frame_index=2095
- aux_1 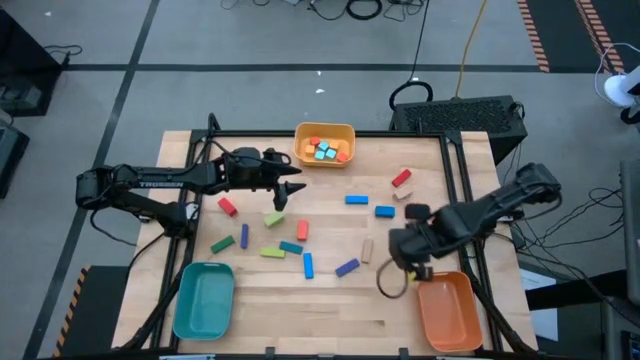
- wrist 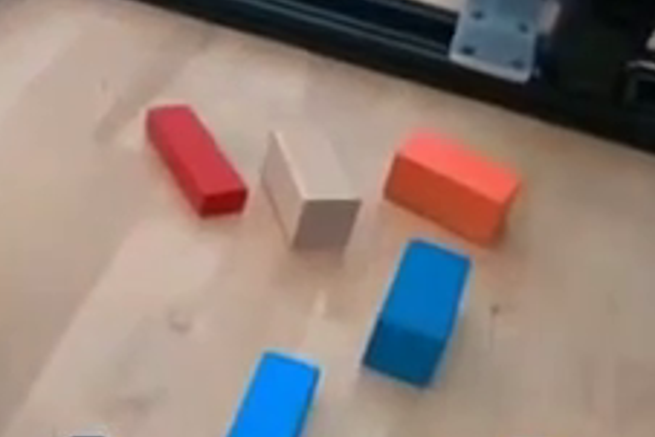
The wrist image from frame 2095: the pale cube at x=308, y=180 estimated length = 0.07 m
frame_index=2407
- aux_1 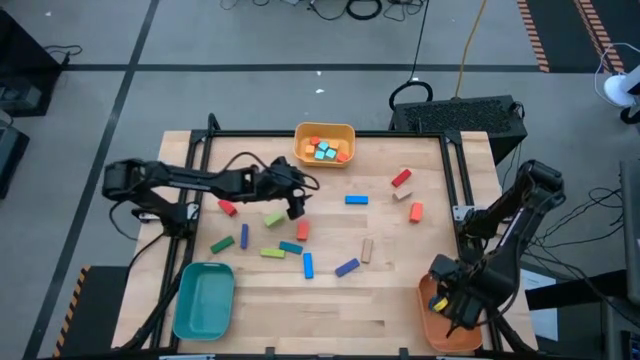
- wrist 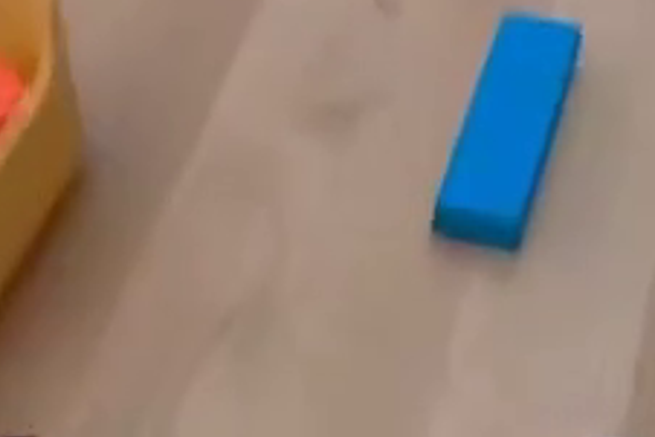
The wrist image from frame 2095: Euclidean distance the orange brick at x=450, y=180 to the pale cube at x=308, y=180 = 0.08 m
